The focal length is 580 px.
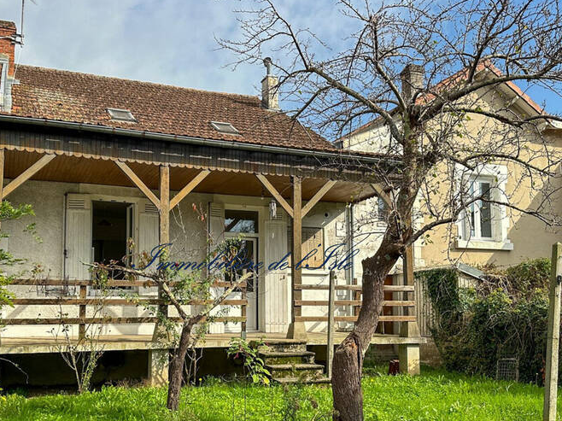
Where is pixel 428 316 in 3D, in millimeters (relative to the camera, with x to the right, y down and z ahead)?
(3033, 2202, 12079)

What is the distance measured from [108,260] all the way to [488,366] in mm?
7477

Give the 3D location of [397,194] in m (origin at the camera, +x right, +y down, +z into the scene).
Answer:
(1.11, -0.15, 5.68)

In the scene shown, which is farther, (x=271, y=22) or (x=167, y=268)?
(x=167, y=268)

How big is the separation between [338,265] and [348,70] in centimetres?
718

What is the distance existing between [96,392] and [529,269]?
29.9 ft

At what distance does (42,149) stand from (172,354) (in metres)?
3.70

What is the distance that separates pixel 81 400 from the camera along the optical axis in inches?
283

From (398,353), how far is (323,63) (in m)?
7.01

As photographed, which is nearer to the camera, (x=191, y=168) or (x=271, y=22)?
(x=271, y=22)

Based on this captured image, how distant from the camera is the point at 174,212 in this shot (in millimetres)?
11728

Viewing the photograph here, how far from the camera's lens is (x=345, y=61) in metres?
6.12

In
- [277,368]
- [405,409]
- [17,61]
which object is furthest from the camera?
[17,61]

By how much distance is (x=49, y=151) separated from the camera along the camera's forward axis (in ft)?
28.7

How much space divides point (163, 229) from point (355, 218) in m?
5.25

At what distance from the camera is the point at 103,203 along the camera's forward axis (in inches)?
449

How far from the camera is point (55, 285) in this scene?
938cm

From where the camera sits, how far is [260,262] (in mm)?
12484

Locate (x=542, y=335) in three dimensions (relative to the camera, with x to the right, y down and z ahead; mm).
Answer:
(4229, 2035, 9560)

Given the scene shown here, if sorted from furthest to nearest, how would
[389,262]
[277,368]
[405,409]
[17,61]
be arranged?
[17,61] → [277,368] → [405,409] → [389,262]

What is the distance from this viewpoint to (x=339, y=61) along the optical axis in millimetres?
6131

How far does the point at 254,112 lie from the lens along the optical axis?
13.9 m

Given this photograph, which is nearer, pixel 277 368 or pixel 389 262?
pixel 389 262
